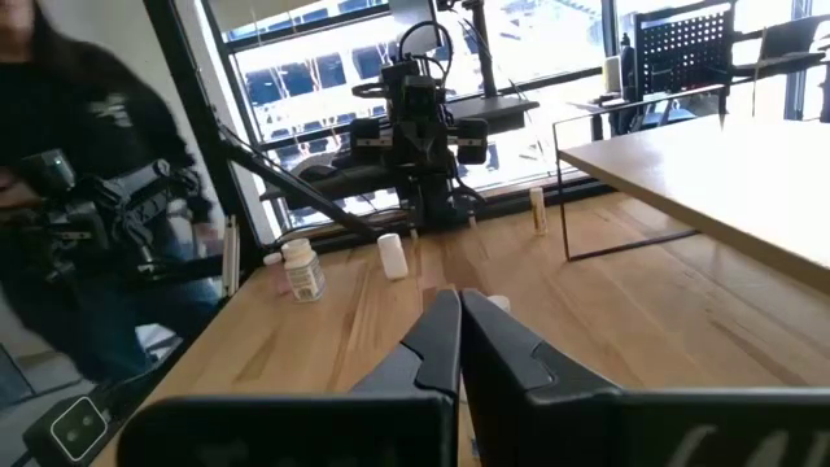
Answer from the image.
What's the overall length of the small cylindrical plastic bottle at pixel (304,271), in cm? Just the number.
9.0
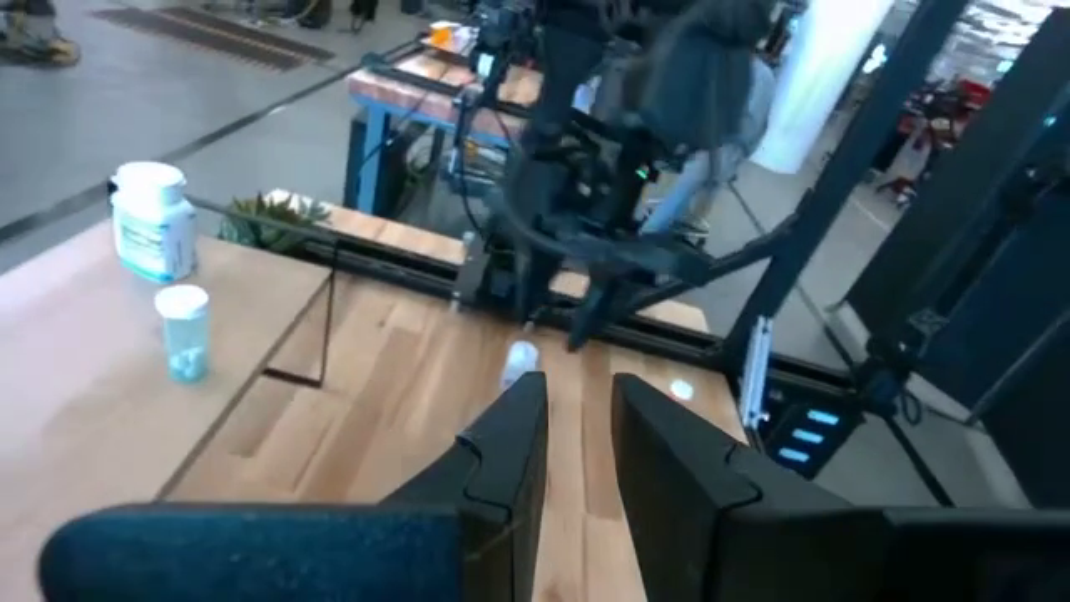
What's the overall length of the small white bottle at pixel (154,214), in cm? Just the number.
9.0
